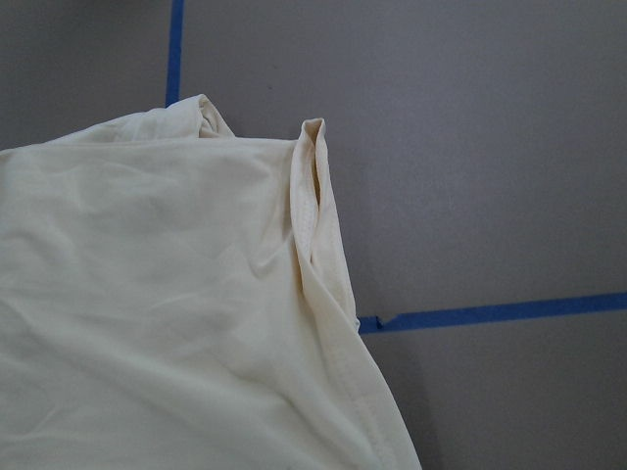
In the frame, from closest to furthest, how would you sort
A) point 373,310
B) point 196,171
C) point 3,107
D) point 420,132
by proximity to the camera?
point 373,310
point 196,171
point 420,132
point 3,107

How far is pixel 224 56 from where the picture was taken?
0.356 meters

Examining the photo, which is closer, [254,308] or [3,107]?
[254,308]

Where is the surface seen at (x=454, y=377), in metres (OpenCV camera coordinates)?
(0.077, 0.079, 0.250)

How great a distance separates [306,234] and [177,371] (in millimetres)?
104

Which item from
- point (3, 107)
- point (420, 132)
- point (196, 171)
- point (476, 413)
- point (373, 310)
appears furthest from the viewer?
point (3, 107)

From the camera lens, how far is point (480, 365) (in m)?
0.251

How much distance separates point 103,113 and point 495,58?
29.8 cm

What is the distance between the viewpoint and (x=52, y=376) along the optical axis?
0.798 ft

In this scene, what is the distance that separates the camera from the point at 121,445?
23.0 cm

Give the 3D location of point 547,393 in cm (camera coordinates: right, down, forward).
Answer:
(12.5, 8.6, 24.4)

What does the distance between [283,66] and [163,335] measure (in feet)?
0.712

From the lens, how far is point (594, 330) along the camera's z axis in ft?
0.840

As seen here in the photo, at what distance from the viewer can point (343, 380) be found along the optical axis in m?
0.246

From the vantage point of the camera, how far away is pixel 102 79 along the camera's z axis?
1.154 feet

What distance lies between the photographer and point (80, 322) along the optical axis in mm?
257

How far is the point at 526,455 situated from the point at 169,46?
37.1 cm

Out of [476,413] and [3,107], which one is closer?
[476,413]

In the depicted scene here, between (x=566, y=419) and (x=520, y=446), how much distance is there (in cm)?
2.9

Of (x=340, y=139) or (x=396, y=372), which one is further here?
(x=340, y=139)

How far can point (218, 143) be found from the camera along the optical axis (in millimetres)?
301

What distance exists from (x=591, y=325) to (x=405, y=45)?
23.6 centimetres

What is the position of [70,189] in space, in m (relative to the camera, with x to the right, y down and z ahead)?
(-0.160, -0.029, 0.297)
